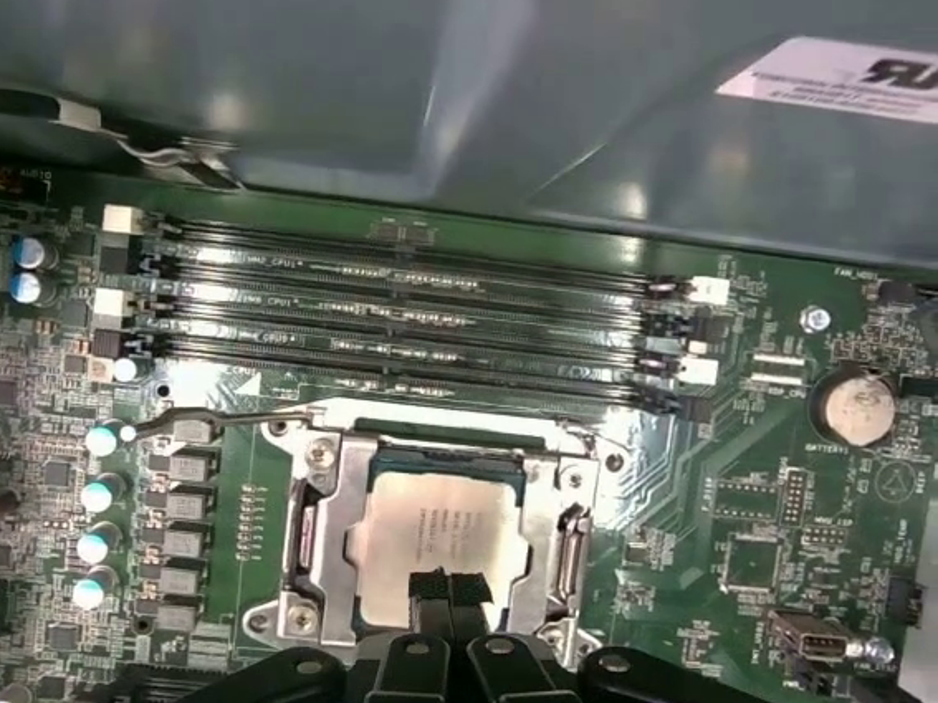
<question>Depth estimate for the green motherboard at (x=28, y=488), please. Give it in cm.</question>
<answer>Around 18 centimeters.</answer>
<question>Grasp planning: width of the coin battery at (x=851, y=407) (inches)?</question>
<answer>Around 1 inch.</answer>
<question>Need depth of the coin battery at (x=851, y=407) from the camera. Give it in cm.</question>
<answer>Around 18 centimeters.</answer>
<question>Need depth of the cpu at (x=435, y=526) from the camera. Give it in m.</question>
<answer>Around 0.18 meters.</answer>
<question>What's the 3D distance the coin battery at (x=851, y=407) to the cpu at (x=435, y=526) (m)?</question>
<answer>Around 0.12 meters.</answer>
